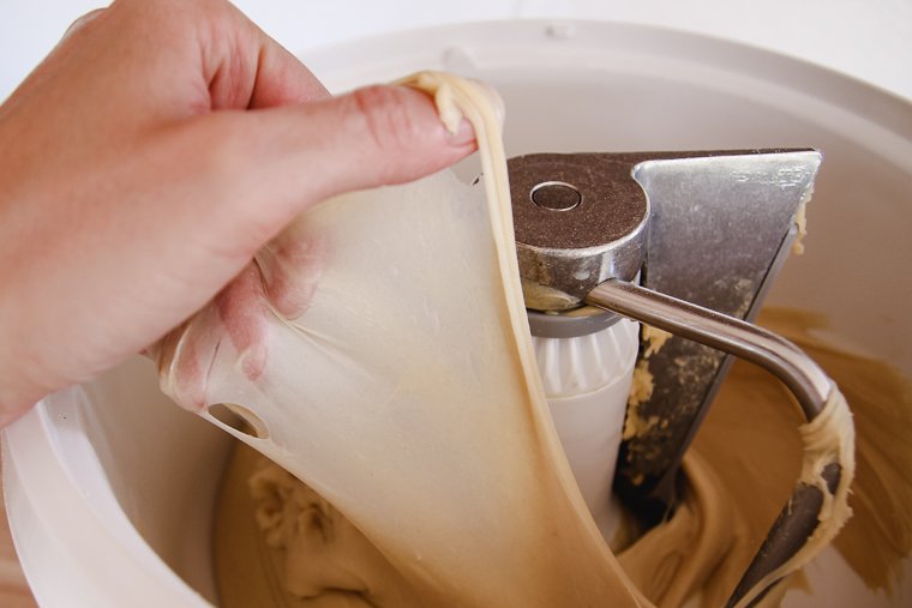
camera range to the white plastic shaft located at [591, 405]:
356 millimeters
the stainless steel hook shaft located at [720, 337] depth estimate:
292 millimeters
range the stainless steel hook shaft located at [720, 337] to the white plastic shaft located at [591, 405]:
75 millimeters
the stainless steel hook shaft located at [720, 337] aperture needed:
9 millimeters
